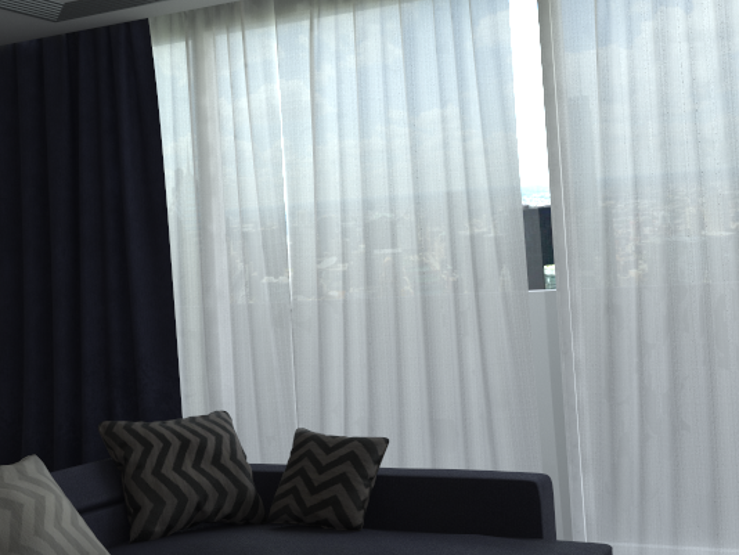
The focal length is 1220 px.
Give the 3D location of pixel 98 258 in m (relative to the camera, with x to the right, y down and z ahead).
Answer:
(-1.33, -0.09, 5.94)

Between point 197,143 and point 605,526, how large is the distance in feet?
8.14

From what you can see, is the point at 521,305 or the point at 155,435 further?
the point at 521,305

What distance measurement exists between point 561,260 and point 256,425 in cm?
159

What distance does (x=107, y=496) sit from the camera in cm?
456

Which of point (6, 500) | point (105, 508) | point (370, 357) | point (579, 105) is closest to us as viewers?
point (6, 500)

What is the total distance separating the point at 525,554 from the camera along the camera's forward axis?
163 inches

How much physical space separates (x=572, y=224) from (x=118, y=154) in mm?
2286

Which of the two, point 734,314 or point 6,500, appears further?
point 734,314

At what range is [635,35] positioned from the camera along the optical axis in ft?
16.0

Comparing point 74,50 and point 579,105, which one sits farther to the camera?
point 74,50

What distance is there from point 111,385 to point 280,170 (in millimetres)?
1362

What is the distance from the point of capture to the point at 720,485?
15.6 ft

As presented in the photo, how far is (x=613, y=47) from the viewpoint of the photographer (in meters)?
4.89

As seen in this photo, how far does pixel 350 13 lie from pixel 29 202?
1.92 meters

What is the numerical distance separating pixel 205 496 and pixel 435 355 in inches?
47.3

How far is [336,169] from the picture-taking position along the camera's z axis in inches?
217

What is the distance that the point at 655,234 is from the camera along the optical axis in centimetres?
490

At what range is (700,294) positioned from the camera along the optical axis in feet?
15.7

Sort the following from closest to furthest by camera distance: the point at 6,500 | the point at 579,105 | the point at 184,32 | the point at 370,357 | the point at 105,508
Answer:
the point at 6,500 < the point at 105,508 < the point at 579,105 < the point at 370,357 < the point at 184,32

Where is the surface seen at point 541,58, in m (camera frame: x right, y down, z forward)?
(0.71, -0.91, 5.16)

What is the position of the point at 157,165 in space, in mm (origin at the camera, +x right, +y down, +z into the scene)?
(-1018, -537, 5782)

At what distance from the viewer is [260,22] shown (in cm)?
560
